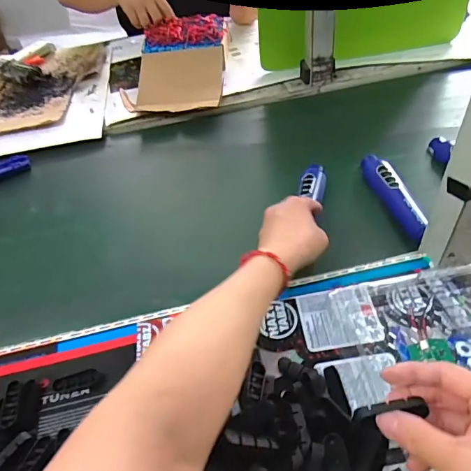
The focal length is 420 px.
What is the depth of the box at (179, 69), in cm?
83.9
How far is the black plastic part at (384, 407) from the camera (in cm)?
28.5
